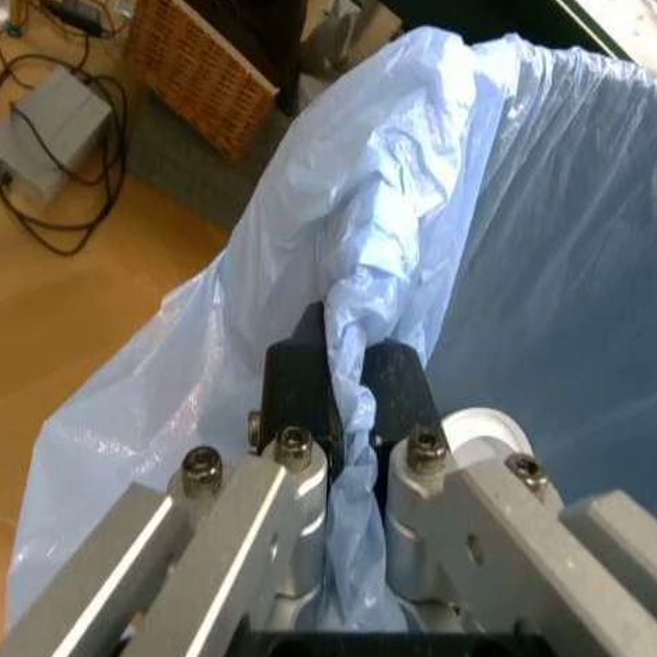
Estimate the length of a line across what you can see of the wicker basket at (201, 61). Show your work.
Real size ≈ 16.9 cm
Edge pixels: (164, 101), (223, 38)
Size in the image = √((223 − 164)² + (101 − 38)²) = 86 px
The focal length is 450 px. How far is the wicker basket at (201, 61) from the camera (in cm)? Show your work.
Distance = focal length × real size ÷ size in the image = 450 × 16.9 ÷ 86 = 88.4 cm
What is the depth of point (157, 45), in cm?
85.8
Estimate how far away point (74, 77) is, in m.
0.94
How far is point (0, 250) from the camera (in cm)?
77.6
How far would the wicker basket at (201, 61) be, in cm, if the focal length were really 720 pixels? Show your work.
Distance = focal length × real size ÷ size in the image = 720 × 16.9 ÷ 86 = 141.5 cm
